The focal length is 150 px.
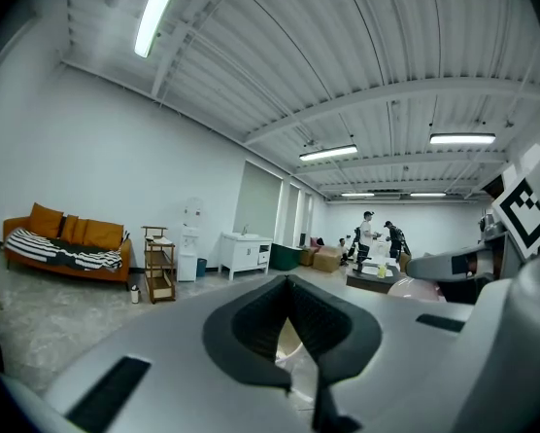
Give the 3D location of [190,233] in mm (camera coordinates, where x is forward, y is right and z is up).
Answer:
(2107, -1190, -259)

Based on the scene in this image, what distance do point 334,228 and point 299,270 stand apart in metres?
2.60

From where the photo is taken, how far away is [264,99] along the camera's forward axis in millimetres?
1785

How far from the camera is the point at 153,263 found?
135.3cm

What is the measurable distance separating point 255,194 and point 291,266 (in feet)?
6.63

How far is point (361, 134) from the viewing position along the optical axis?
2077 millimetres

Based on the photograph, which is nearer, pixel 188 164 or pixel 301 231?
pixel 188 164

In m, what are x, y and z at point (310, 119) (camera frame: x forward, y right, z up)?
(1.796, 0.560, 1.396)

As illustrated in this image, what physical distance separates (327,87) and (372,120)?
930mm

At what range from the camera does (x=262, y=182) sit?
12.138 feet

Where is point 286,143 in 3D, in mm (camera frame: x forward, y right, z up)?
(2935, 329, 1578)

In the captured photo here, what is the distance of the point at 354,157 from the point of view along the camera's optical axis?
2.88m

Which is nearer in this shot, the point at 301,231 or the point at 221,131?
the point at 221,131

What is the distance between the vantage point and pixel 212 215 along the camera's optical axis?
2.70 meters

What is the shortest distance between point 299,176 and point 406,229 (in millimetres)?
4144

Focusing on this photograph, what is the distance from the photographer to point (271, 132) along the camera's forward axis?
2.31 m

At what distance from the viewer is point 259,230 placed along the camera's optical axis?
3.72 meters

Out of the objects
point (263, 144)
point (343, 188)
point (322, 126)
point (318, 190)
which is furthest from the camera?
point (318, 190)

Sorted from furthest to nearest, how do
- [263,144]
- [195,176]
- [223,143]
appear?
[263,144] > [223,143] > [195,176]

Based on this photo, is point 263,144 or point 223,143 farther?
point 263,144

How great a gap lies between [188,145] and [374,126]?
3.16m

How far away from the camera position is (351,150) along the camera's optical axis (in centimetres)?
210.9

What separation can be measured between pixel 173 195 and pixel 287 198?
10.013ft
